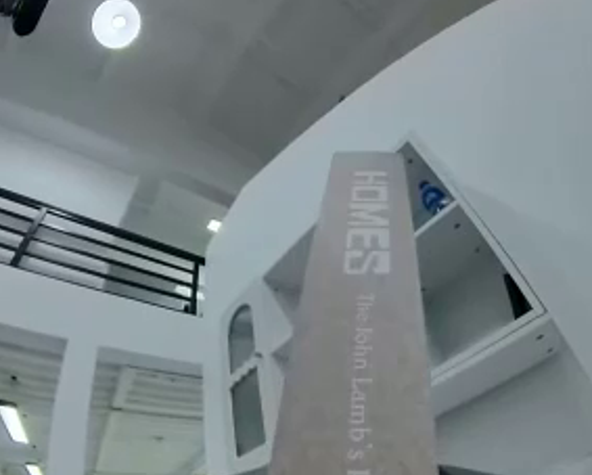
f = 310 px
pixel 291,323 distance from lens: 1.12 metres
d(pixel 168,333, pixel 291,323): 1.76 metres
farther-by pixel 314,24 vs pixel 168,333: 1.71 metres
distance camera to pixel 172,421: 3.48 metres
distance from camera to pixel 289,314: 1.15 metres
